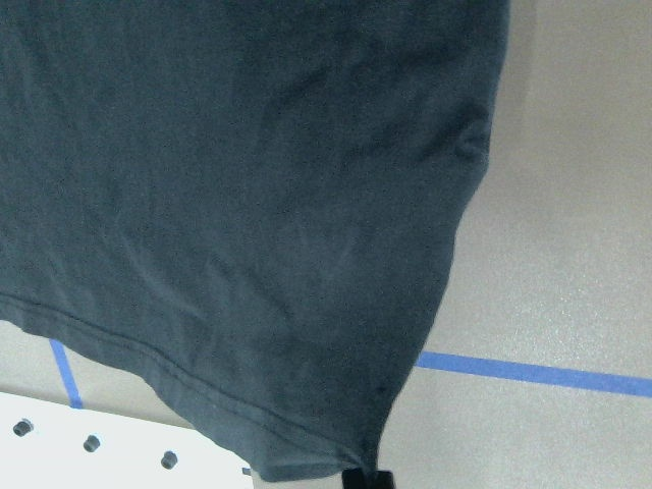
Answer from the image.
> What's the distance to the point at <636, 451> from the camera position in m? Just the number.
0.227
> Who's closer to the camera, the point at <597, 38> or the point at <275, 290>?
point at <597, 38>
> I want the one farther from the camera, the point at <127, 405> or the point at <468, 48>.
point at <127, 405>
